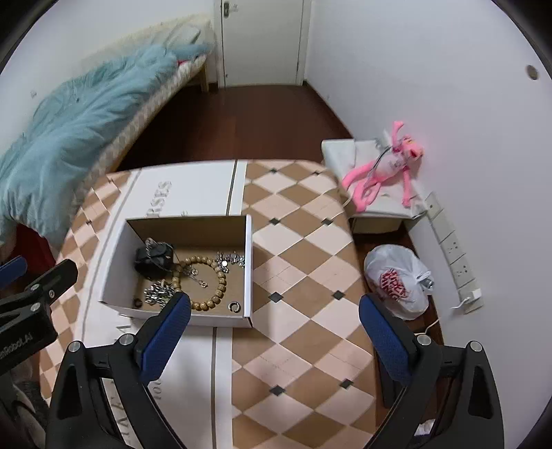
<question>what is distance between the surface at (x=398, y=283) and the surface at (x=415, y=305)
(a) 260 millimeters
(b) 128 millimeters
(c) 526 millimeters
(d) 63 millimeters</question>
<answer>(b)</answer>
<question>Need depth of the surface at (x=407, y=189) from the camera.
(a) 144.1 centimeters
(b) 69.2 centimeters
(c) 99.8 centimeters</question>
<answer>(b)</answer>
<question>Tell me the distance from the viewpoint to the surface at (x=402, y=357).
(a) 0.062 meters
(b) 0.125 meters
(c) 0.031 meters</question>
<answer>(a)</answer>
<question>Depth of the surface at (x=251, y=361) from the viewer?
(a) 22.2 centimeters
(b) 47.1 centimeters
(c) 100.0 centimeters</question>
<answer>(a)</answer>
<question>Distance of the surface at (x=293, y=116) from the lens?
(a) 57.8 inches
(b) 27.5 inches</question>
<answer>(a)</answer>
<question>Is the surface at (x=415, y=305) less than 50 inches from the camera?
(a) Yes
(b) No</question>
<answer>(a)</answer>
